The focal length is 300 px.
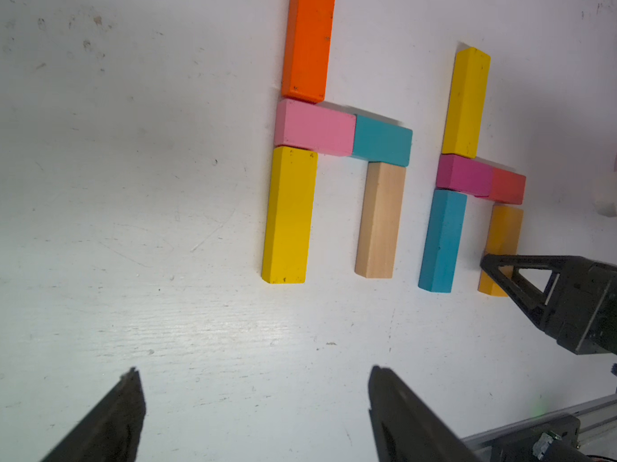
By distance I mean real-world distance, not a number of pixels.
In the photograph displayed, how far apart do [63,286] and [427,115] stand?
306mm

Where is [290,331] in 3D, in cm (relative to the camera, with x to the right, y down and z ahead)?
(-1.6, 7.3, 23.9)

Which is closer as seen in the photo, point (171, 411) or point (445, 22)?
point (171, 411)

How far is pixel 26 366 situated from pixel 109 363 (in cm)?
4.2

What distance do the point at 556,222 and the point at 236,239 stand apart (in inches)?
16.44

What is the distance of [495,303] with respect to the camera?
0.38 metres

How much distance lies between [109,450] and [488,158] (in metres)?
0.38

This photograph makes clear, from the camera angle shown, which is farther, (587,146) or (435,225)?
(587,146)

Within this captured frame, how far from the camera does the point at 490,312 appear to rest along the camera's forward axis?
378 millimetres

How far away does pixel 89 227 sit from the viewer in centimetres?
15.5

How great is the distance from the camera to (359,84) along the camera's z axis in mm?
240

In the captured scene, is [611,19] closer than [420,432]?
No

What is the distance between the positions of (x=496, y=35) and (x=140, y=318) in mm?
396

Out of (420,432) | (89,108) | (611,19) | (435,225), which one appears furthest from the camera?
(611,19)

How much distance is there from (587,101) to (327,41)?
0.40 m

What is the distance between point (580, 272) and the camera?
11.29 inches

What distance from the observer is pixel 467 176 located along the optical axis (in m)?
0.30

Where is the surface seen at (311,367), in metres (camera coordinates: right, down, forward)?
(0.000, 0.104, 0.254)

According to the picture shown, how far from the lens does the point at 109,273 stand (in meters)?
0.16

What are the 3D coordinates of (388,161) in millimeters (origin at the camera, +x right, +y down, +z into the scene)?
(61, -52, 249)

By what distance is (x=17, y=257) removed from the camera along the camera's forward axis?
139 millimetres

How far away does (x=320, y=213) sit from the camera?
0.24 meters

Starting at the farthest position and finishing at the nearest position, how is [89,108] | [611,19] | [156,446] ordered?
[611,19], [156,446], [89,108]
